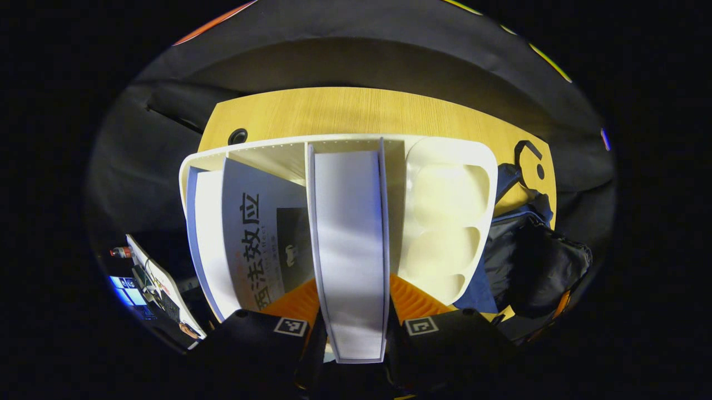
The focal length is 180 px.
extra depth of pixel (506, 201) over pixel (321, 144) = 16.4 cm
pixel (481, 188) depth value = 13.4 cm
depth at pixel (397, 157) = 13.3 cm
